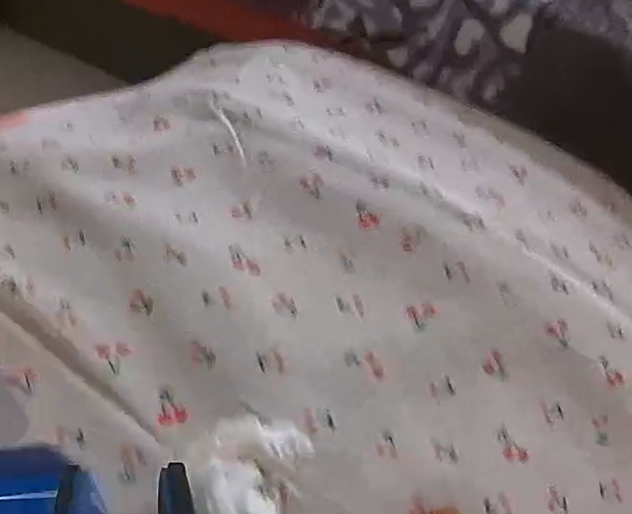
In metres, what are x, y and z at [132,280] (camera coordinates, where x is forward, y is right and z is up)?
(0.276, -0.088, -0.011)

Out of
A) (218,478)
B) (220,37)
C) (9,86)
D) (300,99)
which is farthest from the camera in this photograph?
(9,86)

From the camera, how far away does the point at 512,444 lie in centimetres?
24.5

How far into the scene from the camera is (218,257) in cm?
29.3

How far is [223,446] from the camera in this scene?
0.644 ft

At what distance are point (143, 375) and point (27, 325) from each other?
2.48 inches

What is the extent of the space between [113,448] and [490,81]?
425 mm

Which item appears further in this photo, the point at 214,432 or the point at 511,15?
the point at 511,15

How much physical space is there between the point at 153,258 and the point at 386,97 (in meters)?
0.234

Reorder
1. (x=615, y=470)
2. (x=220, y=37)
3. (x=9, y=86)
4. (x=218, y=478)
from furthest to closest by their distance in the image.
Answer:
(x=9, y=86), (x=220, y=37), (x=615, y=470), (x=218, y=478)

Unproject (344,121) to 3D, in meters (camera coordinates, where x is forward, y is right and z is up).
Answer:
(0.400, 0.023, 0.091)

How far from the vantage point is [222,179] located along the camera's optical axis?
0.343 metres

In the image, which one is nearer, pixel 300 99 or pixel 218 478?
pixel 218 478

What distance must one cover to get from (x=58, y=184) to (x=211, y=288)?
0.385ft

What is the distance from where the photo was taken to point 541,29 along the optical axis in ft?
1.456

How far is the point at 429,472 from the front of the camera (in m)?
0.230

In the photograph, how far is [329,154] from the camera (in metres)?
0.360

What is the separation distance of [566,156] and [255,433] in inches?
13.48

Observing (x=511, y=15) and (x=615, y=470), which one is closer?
(x=615, y=470)

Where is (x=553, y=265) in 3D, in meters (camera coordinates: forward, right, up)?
(0.319, 0.137, -0.001)

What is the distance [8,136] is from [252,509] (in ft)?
0.998

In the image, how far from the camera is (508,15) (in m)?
0.459

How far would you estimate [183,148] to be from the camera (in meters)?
0.359
